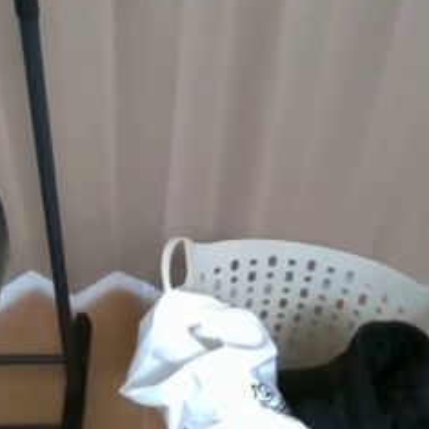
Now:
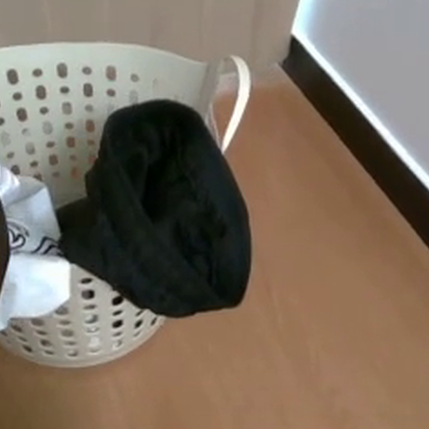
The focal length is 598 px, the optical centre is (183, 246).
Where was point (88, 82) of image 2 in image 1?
[328, 278]
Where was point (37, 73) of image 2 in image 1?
[291, 262]
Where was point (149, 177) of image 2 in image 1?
[380, 377]
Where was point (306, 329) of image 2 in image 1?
out of view
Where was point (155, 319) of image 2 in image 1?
out of view
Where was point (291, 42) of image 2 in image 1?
out of view
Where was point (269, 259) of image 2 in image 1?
out of view
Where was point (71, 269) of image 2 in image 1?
out of view
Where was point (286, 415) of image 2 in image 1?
out of view
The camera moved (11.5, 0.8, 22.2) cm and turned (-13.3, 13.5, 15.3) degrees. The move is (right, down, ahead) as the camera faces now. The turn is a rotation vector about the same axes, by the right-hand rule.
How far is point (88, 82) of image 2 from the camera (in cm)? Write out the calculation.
In image 1: (328, 278)
Lens distortion: small
With the camera's turn undone = (328, 278) rotated by (13.3, -13.5, -15.3) degrees = (172, 119)
Parallax in x = 172 - 88 = 84 px
Pixels from centre = 172 - 183 = -11 px
Depth = (focal length × move right - pixels from centre × move ahead) / parallax = (598 × 11.5 - (-11) × 22.2) / 84 = (6877 - (-244.2)) / 84 = 7121.2 / 84 = 84.8 cm
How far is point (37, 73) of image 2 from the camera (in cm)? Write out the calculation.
In image 1: (291, 262)
Lens distortion: small
With the camera's turn undone = (291, 262) rotated by (13.3, -13.5, -15.3) degrees = (132, 112)
Parallax in x = 132 - 37 = 95 px
Pixels from centre = 132 - 183 = -51 px
Depth = (focal length × move right - pixels from centre × move ahead) / parallax = (598 × 11.5 - (-51) × 22.2) / 95 = (6877 - (-1132.2)) / 95 = 8009.2 / 95 = 84.3 cm
